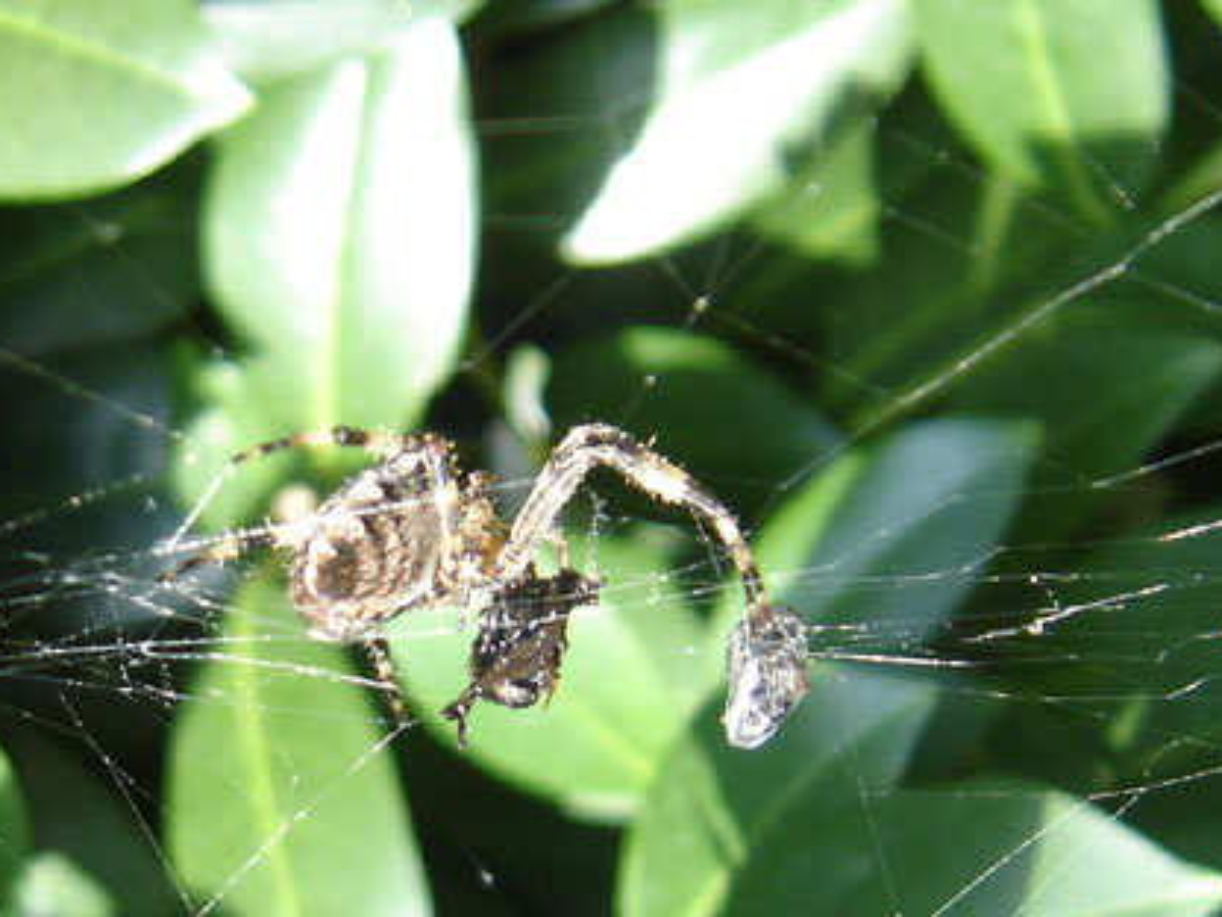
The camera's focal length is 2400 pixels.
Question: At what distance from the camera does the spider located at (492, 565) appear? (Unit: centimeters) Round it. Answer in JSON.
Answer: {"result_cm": 16}

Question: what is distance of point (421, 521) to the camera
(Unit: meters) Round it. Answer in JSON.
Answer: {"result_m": 0.16}

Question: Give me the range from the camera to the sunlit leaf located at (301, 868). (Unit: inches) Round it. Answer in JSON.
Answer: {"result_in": 7}

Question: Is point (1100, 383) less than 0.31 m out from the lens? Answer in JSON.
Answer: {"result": true}

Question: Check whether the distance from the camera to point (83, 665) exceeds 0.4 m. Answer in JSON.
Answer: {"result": false}

